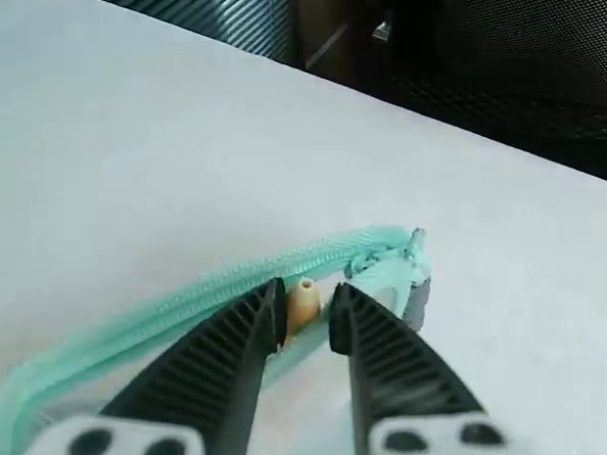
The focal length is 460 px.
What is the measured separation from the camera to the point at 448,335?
1.045 feet

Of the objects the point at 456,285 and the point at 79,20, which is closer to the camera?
the point at 456,285

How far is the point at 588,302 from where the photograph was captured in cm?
33.1

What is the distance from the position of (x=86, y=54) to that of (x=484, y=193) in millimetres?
413

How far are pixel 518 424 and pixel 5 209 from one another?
407 mm

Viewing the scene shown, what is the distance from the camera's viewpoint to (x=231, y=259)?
1.155 feet

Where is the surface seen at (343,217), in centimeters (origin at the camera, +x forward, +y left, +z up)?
(37.2, -3.3, 0.8)

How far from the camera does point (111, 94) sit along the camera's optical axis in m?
0.447

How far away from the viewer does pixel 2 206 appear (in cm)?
37.9

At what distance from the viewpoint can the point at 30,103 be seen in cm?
44.1

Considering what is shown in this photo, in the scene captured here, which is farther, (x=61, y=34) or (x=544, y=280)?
(x=61, y=34)

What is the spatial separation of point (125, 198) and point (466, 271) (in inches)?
10.90

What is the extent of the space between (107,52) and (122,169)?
0.159 metres

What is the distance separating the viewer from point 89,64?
47.0cm

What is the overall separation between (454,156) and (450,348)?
17.5 centimetres

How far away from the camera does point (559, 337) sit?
1.040 ft

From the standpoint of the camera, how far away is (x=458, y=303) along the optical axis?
0.331m

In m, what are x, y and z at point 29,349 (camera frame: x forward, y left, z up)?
(0.317, 0.183, -0.081)

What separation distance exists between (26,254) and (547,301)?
38.8 centimetres

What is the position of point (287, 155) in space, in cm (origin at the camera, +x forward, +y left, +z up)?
(40.7, 1.4, 6.3)

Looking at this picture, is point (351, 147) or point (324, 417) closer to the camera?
point (324, 417)
